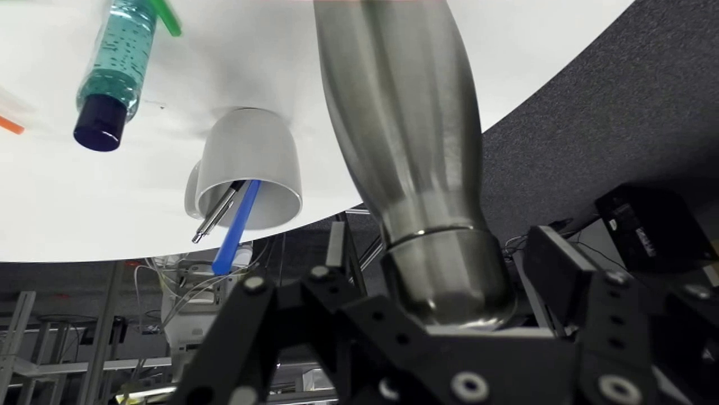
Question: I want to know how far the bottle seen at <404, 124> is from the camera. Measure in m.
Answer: Around 0.146 m.

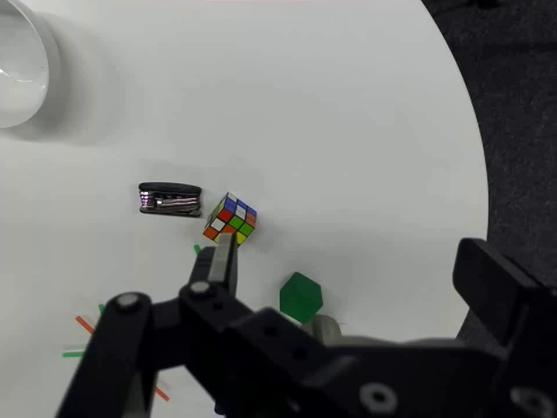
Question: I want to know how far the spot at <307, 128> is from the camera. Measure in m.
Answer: Around 0.577 m.

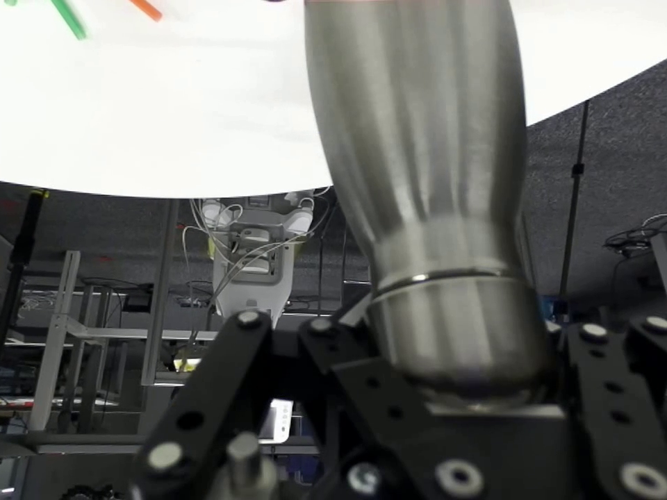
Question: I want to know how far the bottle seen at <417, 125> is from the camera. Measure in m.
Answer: Around 0.123 m.

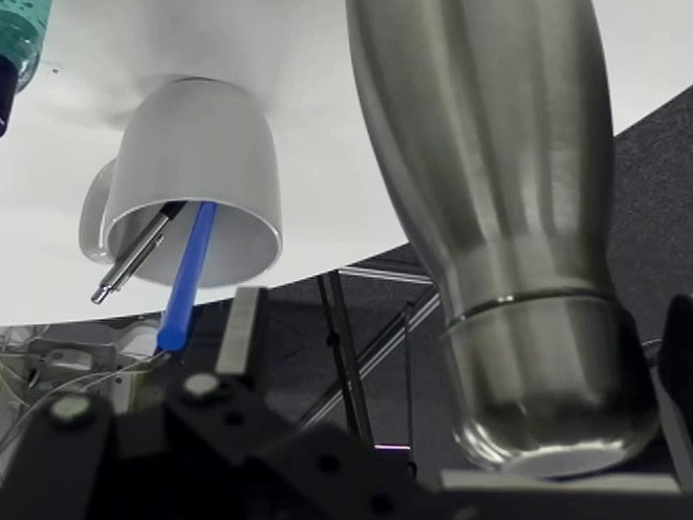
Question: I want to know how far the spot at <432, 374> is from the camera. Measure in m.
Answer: Around 3.175 m.

